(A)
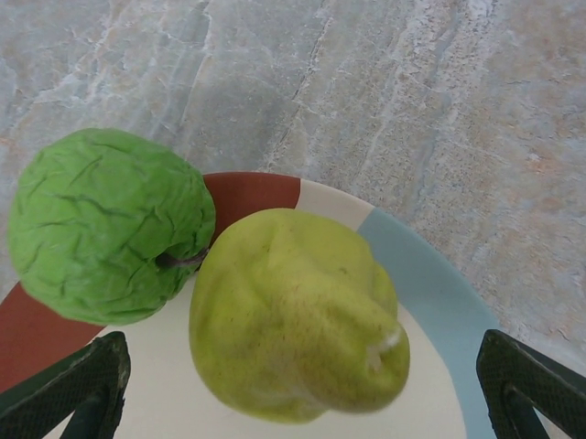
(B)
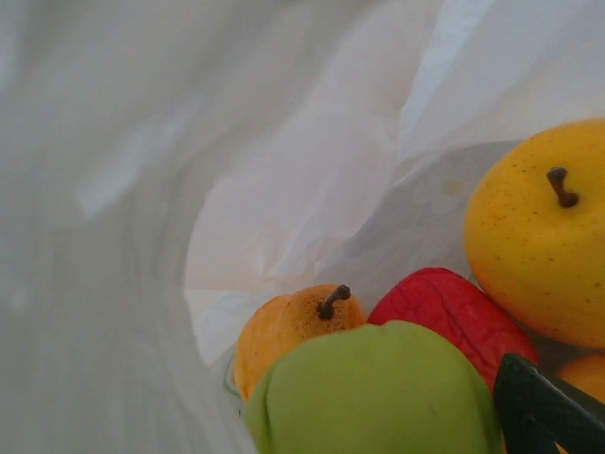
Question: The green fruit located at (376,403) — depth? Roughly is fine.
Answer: Approximately 3 in.

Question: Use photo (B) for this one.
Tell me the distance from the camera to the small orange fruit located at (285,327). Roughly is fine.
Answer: Approximately 6 in.

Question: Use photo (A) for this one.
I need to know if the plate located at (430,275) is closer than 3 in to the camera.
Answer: No.

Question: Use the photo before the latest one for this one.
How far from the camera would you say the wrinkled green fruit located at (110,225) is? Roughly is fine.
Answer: Approximately 4 in.

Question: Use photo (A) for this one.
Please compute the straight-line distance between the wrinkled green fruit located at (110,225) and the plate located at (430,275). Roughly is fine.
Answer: Approximately 5 in.

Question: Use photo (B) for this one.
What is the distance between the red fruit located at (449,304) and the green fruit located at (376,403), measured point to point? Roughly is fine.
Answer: Approximately 3 in.

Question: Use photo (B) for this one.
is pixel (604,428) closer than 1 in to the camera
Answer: No.

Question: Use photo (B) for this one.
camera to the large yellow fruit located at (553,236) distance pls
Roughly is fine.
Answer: Approximately 5 in.

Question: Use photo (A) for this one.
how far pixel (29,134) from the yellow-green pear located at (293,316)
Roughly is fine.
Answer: Approximately 8 in.

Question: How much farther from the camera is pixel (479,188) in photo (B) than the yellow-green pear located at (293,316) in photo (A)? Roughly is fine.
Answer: 3 in.

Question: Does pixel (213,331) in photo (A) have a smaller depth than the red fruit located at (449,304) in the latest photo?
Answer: Yes.

